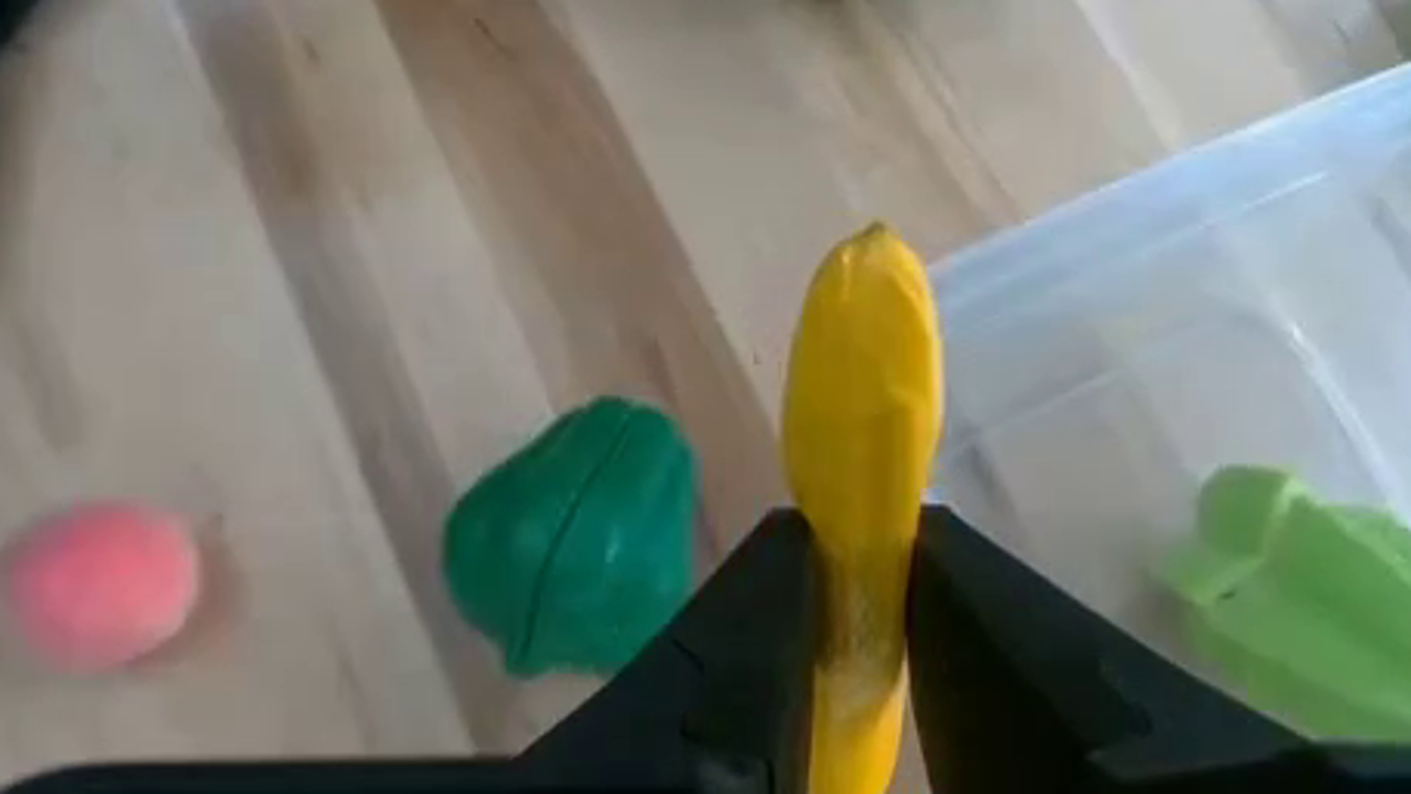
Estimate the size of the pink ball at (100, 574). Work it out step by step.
Actual size ≈ 3.1 cm
Opposite edges: (78, 507), (129, 659)
Size in pixels = sqrt((129 - 78)^2 + (659 - 507)^2) = 160 px
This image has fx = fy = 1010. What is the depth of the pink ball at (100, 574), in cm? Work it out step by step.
Distance from the camera = focal length * actual size / size in pixels = 1010 * 3.1 / 160 = 19.6 cm
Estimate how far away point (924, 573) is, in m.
0.091
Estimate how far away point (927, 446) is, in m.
0.097
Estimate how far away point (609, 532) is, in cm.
18.1
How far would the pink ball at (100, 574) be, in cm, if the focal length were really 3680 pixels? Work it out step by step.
Distance from the camera = focal length * actual size / size in pixels = 3680 * 3.1 / 160 = 71.3 cm
